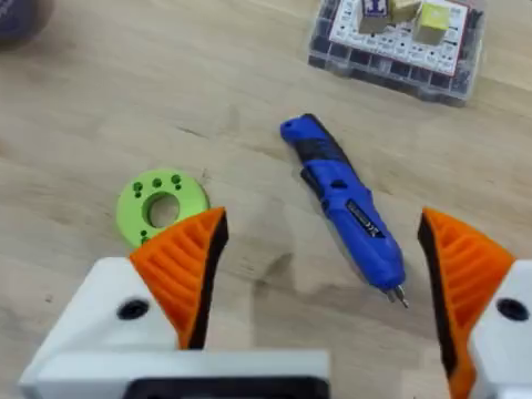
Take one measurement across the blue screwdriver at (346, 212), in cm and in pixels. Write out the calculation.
True size: about 4.5 cm
Opposite edges: (332, 222), (372, 197)
Size in pixels = sqrt((372 - 332)^2 + (222 - 197)^2) = 47 px
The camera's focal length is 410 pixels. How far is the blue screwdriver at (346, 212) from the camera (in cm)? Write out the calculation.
Depth = focal length * true size / size in pixels = 410 * 4.5 / 47 = 39.3 cm
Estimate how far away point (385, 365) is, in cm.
41.5
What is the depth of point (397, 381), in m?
0.412
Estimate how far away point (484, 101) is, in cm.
49.1
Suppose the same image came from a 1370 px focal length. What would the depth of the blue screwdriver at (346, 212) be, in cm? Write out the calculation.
Depth = focal length * true size / size in pixels = 1370 * 4.5 / 47 = 131.2 cm
